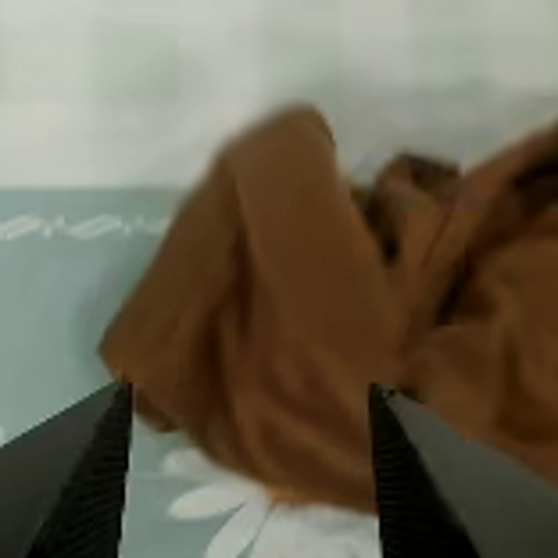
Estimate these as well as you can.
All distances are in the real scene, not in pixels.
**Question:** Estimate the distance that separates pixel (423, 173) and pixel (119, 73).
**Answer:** about 150 mm

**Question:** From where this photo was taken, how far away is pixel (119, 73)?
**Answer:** about 391 mm

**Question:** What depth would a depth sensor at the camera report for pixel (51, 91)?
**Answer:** about 384 mm

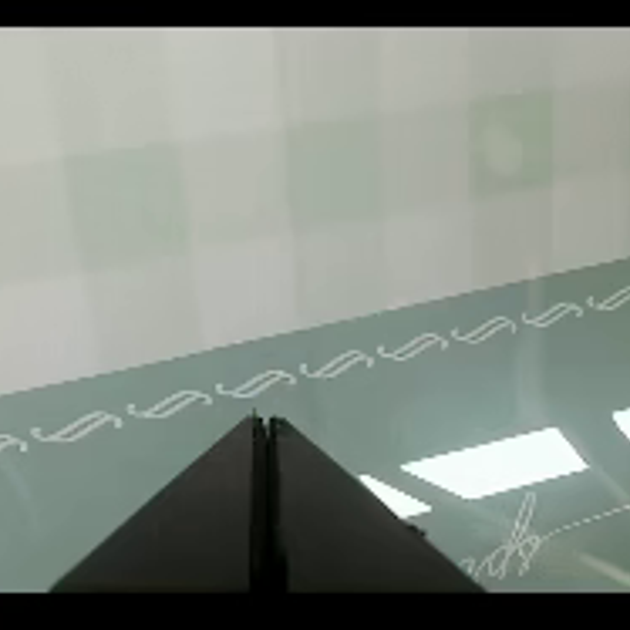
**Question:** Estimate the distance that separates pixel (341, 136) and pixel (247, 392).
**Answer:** about 104 mm

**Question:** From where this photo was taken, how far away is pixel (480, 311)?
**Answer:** about 345 mm

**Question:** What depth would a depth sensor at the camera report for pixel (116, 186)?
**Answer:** about 275 mm

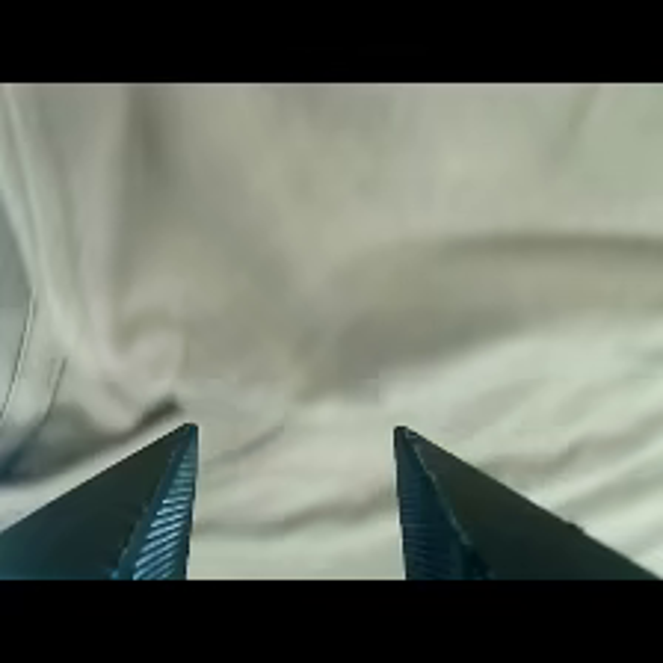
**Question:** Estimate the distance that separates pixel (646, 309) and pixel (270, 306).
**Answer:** about 130 mm

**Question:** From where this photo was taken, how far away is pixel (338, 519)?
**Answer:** about 272 mm

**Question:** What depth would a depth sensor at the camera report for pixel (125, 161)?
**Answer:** about 167 mm

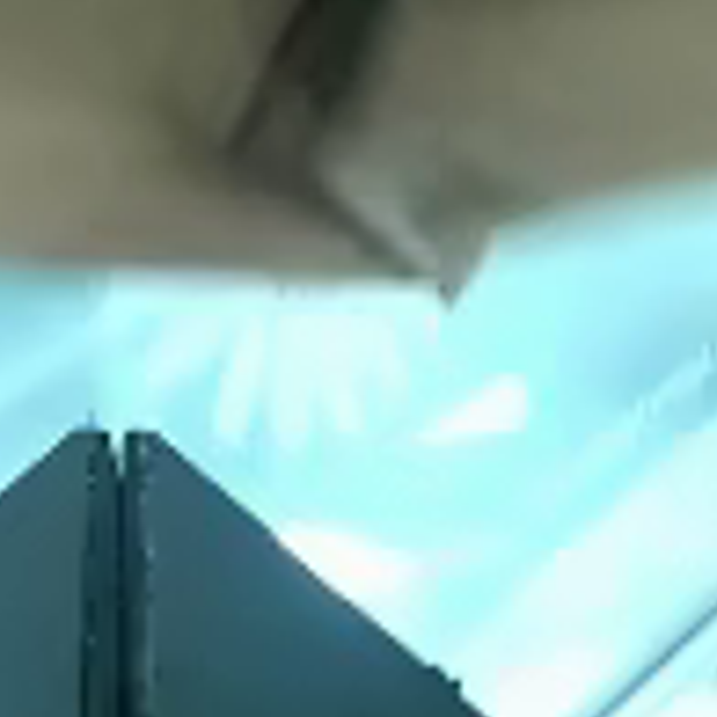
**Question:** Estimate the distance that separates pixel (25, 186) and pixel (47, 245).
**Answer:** about 14 mm

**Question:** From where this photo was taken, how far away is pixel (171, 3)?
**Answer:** about 409 mm

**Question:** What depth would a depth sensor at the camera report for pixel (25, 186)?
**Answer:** about 386 mm

